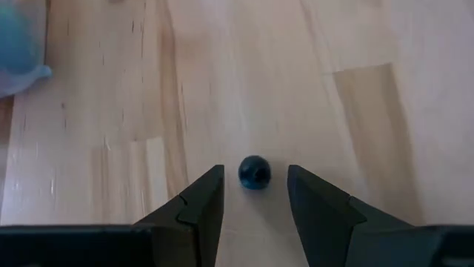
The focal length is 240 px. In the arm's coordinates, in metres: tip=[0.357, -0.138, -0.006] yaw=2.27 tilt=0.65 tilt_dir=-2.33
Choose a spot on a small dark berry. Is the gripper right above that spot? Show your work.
Small dark berry: pixel (254, 172)
Spot straight below the gripper: (261, 177)
Gap right in the image ≈ -0.004 m
Gap up in the image ≈ 0.002 m
Image right, in the arm's axes = (cos(yaw), sin(yaw)) = (cos(2.27), sin(2.27)) = (-0.644, 0.765)
Image up, in the arm's axes = (-sin(yaw), cos(yaw)) = (-0.765, -0.644)
Move = gap right * image right + gap up * image up = -0.004 * (-0.644, 0.765) + 0.002 * (-0.765, -0.644) = (0.001, -0.004) m
Goal = tip + move = (0.357, -0.138) + (0.001, -0.004) = (0.358, -0.142) m
Distance to move = sqrt(0.001^2 + (-0.004)^2) = 0.004 m
Lined up (within 0.02 m)? 0.004 < 0.02, so yes
